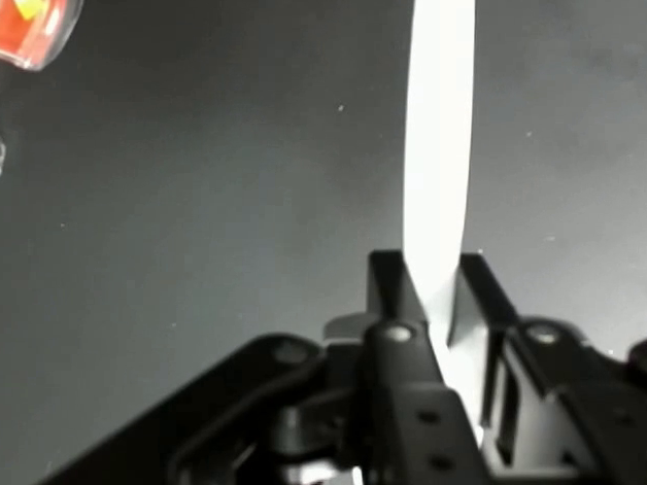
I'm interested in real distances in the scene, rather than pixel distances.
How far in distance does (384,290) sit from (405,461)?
0.064m

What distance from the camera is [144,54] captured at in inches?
8.25

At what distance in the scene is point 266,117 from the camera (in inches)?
8.60

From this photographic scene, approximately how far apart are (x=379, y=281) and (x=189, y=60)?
0.094m

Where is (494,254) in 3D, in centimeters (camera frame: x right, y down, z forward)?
(5.3, 0.4, 23.9)

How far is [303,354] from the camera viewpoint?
0.120 metres

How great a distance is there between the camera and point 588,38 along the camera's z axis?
0.210 metres

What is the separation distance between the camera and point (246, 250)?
237 millimetres

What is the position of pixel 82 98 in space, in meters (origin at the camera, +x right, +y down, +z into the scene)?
(-0.070, -0.042, 0.215)

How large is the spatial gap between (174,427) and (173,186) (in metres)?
0.134

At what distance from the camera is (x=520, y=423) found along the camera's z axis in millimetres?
123

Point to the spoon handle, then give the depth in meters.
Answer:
(442, 90), 0.146 meters

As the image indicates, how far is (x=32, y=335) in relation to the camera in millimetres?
250

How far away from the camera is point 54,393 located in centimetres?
26.1

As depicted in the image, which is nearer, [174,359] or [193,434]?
[193,434]

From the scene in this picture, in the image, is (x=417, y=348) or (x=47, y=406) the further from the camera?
(x=47, y=406)

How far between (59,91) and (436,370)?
14.9cm

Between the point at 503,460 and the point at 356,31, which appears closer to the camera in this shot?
the point at 503,460
